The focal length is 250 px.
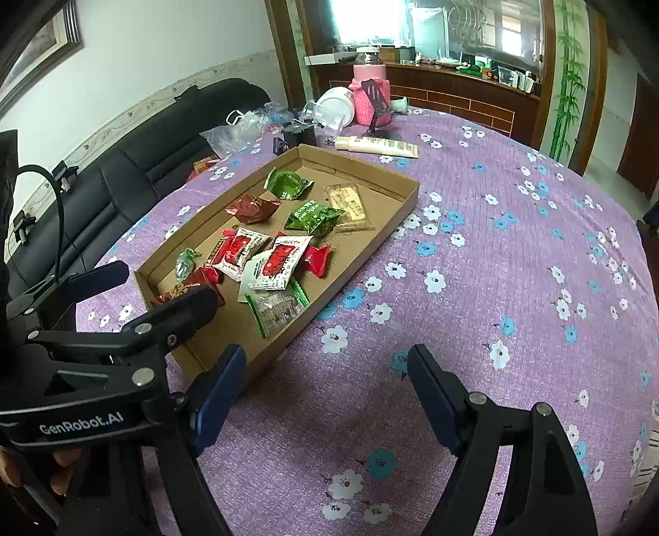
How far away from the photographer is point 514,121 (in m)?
0.681

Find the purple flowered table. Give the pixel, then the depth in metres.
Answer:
[494, 256], 0.237 metres

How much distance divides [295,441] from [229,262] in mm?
177

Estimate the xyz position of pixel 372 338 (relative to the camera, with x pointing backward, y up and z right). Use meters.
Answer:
(-0.205, -0.050, 0.039)

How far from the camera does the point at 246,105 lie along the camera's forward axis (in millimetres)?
1120

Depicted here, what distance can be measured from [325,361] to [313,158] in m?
0.286

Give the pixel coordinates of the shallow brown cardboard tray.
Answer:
(396, 206)

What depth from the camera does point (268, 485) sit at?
0.457 ft

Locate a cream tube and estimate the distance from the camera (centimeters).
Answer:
[377,146], 37.6 centimeters

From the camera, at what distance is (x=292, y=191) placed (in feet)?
1.027

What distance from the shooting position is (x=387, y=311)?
21.9 centimetres

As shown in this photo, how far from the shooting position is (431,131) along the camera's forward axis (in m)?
0.425

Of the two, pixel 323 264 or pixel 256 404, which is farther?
pixel 323 264

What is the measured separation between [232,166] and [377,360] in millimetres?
424

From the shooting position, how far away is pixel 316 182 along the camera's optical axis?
0.339m

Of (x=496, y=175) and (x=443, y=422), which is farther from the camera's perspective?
(x=496, y=175)

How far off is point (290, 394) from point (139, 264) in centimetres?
30.4

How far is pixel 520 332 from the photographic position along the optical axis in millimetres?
182

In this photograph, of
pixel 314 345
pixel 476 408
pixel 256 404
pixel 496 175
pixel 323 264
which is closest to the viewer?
pixel 476 408

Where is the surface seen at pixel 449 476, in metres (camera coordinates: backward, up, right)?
(-0.127, -0.144, 0.090)
